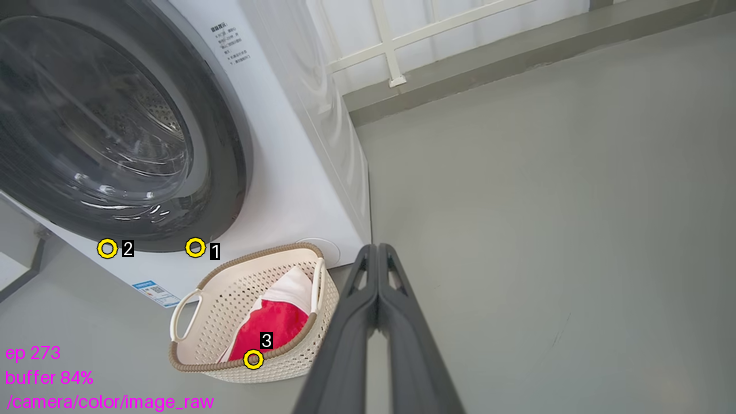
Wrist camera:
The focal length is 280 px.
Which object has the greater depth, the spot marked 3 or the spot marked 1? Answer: spot marked 1
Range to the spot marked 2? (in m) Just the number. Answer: 0.607
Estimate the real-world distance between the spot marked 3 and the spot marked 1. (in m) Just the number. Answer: 0.266
